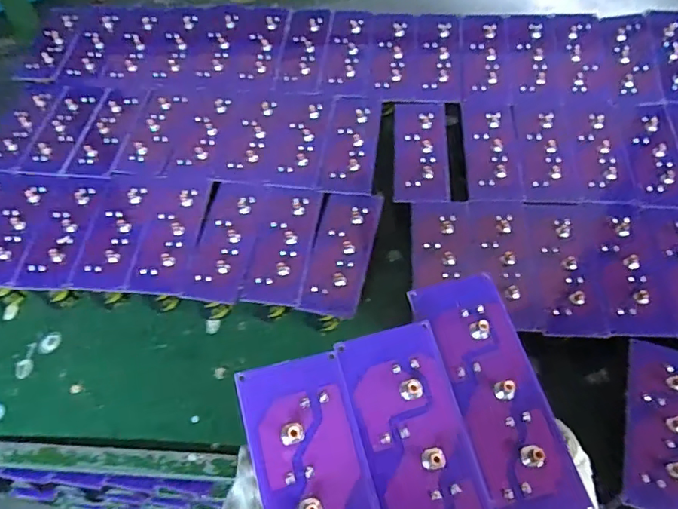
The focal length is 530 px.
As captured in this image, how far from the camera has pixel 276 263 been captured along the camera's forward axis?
0.492 metres

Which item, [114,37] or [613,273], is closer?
[613,273]

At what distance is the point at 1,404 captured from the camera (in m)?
0.483

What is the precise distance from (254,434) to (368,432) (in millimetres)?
57

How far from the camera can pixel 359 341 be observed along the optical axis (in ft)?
0.930

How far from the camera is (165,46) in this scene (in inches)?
26.47

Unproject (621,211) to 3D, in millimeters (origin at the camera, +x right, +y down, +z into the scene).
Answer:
(272, -41, 505)

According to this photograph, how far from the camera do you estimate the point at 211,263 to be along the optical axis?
49.7 centimetres

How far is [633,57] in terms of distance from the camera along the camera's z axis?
0.611m

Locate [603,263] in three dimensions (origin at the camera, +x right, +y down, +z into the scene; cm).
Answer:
(24.0, 0.8, 47.6)

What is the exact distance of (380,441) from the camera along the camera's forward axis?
265mm

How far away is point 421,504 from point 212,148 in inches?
17.35

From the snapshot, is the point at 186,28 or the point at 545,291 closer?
the point at 545,291

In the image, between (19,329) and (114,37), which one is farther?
(114,37)

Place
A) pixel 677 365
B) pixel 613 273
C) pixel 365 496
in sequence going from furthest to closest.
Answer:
1. pixel 613 273
2. pixel 677 365
3. pixel 365 496

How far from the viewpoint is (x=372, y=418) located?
0.883 feet

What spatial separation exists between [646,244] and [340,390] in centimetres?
36.2

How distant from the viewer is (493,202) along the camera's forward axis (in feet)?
1.703

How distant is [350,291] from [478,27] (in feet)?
1.287

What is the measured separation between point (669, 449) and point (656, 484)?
30mm

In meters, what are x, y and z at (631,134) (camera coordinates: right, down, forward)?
(0.313, -0.128, 0.562)

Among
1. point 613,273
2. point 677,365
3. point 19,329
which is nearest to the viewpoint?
point 677,365

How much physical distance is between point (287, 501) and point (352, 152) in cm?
39.2
